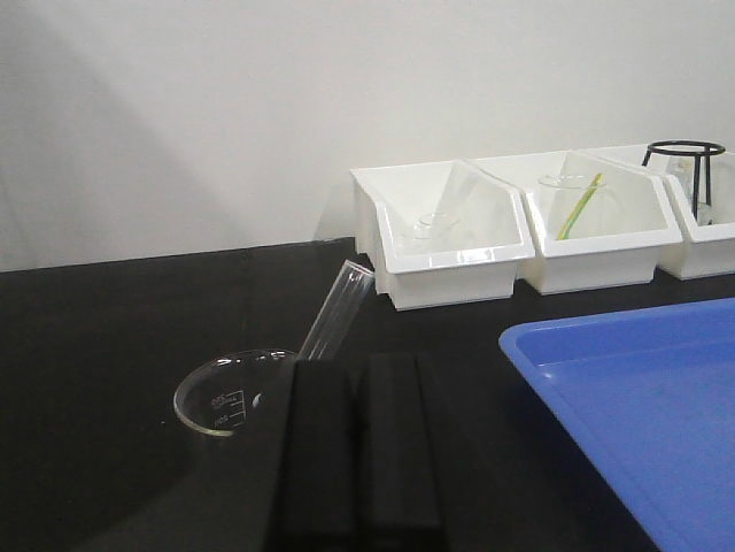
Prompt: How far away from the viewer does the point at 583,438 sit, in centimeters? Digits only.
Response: 34.8

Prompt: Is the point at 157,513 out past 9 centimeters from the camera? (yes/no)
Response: no

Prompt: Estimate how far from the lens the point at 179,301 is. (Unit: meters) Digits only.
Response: 0.642

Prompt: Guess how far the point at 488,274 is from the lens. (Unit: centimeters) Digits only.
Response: 58.7

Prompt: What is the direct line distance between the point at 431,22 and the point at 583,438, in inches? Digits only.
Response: 23.1

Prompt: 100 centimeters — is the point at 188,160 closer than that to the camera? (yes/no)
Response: yes

